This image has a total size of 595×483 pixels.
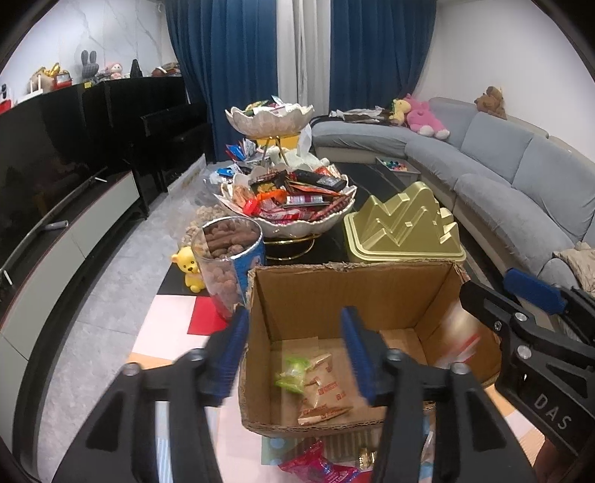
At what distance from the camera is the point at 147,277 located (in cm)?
98.1

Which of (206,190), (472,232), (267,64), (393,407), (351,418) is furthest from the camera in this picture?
(267,64)

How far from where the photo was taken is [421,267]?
0.228 m

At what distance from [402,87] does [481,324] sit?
279.3 centimetres

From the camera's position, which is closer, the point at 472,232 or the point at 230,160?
the point at 472,232

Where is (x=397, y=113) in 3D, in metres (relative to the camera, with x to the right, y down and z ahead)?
(1.050, -1.366, 2.002)

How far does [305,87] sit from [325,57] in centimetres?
44.7

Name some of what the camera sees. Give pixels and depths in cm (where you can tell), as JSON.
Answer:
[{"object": "gold mountain-shaped tin", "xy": [403, 230], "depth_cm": 31.1}, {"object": "open cardboard box", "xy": [335, 294], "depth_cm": 24.6}, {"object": "tiered snack bowl", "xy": [287, 208], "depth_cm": 41.6}, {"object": "box floor among orange-printed wrappers", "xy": [355, 395]}, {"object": "green candy packet", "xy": [292, 373], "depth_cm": 23.9}]

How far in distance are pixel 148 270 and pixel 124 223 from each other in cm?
61.9

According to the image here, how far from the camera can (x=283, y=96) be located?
2085mm

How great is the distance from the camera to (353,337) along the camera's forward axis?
93mm

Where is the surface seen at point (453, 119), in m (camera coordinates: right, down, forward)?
(1.512, -1.204, 1.624)

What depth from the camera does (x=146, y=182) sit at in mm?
1476

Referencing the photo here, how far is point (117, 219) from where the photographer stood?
1.113 meters

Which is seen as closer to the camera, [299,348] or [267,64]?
[299,348]

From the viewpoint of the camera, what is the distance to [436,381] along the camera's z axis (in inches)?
2.45

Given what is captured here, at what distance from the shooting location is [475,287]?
0.099m

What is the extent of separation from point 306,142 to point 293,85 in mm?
1875
